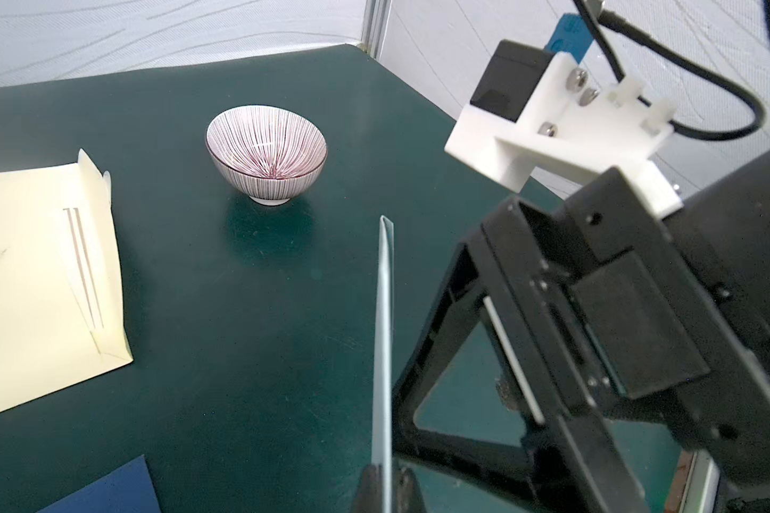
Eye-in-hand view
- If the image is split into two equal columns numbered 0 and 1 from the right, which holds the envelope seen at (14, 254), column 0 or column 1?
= column 1
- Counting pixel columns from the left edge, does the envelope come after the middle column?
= no
